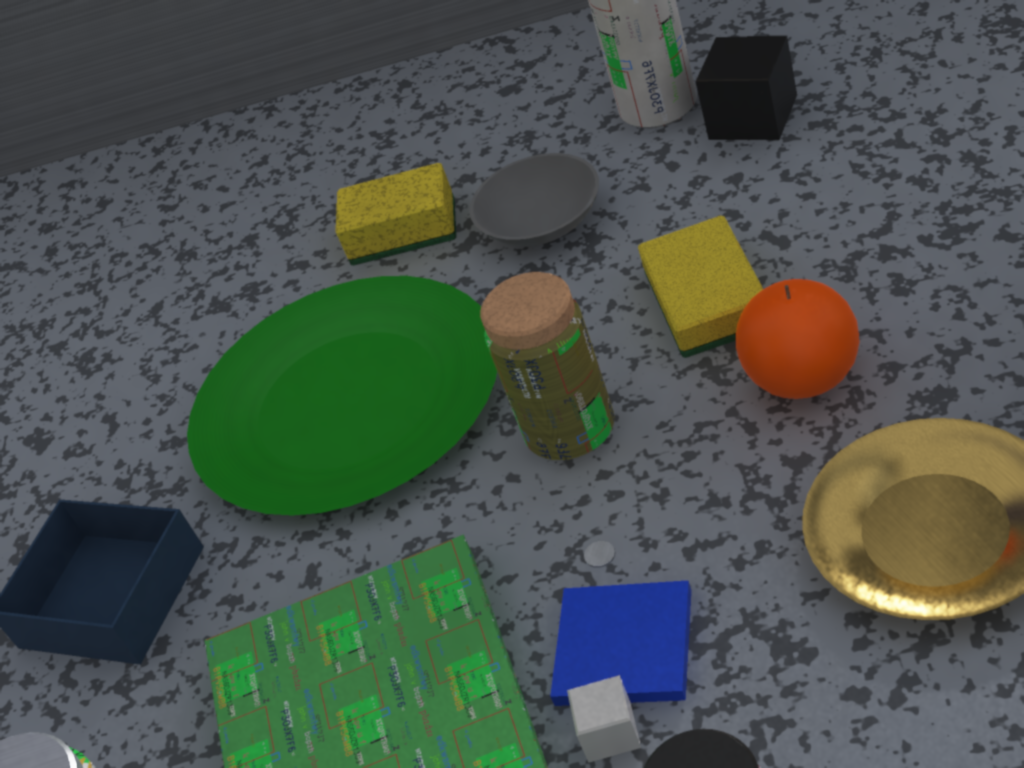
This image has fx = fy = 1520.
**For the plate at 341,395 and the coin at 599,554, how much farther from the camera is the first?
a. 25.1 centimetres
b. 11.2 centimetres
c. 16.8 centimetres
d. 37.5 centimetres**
c

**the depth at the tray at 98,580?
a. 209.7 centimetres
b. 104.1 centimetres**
b

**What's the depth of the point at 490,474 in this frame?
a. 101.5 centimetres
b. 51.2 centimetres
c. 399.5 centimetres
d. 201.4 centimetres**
a

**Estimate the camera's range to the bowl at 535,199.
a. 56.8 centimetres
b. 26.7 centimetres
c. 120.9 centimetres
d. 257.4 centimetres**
c

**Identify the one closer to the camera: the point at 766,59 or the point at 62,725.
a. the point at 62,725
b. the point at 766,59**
a

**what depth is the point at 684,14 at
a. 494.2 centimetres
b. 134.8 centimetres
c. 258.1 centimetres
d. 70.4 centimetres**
b

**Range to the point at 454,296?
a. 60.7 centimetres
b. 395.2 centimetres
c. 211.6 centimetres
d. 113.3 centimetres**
d

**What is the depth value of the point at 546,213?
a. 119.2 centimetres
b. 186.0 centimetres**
a

